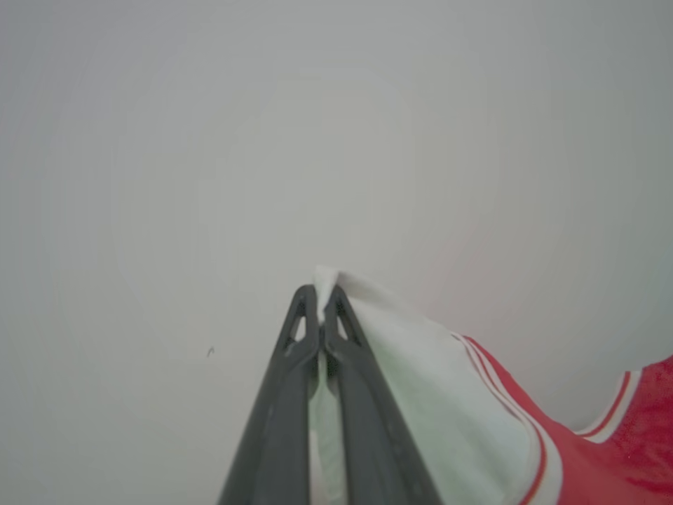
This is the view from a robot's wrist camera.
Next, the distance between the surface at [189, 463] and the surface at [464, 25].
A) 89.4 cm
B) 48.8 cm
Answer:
B) 48.8 cm
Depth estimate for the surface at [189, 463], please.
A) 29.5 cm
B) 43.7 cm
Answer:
A) 29.5 cm
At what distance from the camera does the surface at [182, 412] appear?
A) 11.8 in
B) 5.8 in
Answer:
A) 11.8 in
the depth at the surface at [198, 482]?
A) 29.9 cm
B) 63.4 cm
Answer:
A) 29.9 cm
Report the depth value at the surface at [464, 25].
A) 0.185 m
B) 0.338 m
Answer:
B) 0.338 m
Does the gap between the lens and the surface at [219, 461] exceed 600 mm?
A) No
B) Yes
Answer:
A) No
